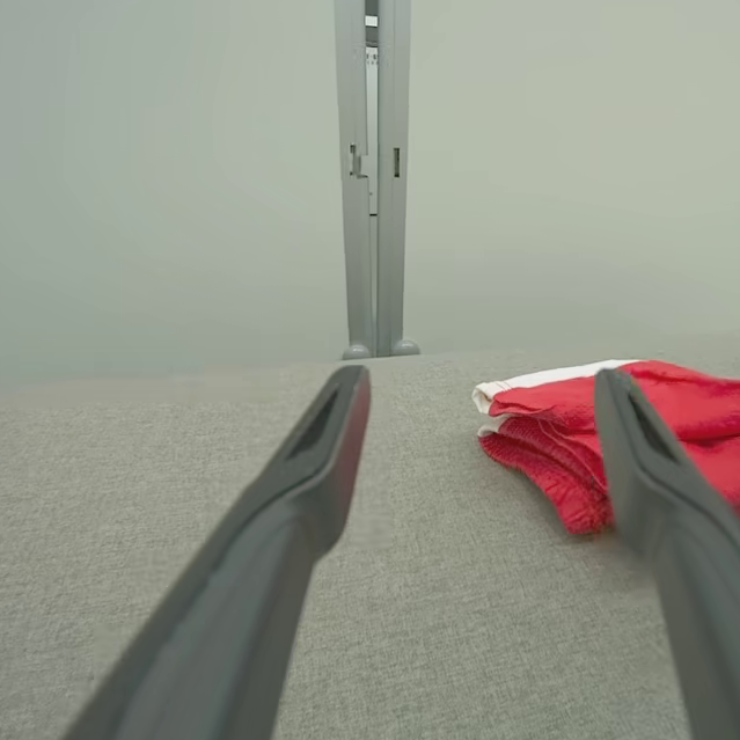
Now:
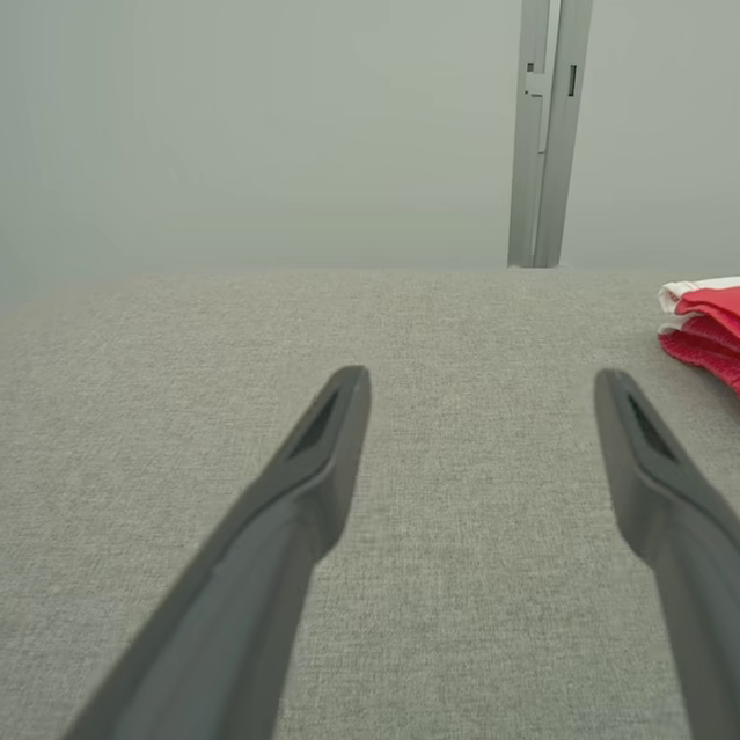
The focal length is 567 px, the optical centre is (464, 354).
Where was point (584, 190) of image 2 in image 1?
[420, 265]
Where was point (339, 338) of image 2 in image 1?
[124, 478]
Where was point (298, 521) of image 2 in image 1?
on the gripper
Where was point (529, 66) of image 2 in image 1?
[352, 148]
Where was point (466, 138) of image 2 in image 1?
[293, 219]
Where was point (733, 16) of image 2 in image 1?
[541, 101]
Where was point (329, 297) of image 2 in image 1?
[120, 421]
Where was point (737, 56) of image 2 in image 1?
[548, 137]
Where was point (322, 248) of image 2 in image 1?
[141, 340]
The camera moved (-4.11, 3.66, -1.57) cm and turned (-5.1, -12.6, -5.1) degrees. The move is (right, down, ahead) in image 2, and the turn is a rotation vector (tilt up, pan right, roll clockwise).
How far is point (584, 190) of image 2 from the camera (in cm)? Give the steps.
Same point in image 1: (420, 265)
Lens distortion: small
With the camera's turn undone = (420, 265) rotated by (5.1, 12.6, 5.1) degrees = (556, 213)
Disparity in x = 556 − 584 = -28 px
Pixels from centre = 556 − 464 = 92 px
Depth = (focal length × move right − pixels from centre × move ahead) / disparity = (567 × (-4.11) − 92 × (-1.57)) / (-28) = (-2330.37 − (-144.44)) / (-28) = -2185.93 / (-28) = 78.1 cm
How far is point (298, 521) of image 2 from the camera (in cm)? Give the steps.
Same point in image 1: it moves with the camera, so can't triangulate
Depth ≈ 7.5 cm
